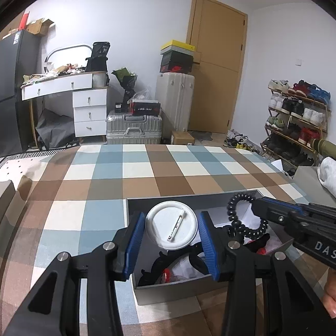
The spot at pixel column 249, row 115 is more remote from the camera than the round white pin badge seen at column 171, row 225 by 177.4 cm.
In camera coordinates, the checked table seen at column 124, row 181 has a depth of 29.5 cm.
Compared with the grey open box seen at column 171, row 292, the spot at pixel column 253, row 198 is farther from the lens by 5.1 cm.
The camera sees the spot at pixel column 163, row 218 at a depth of 12.3 cm.
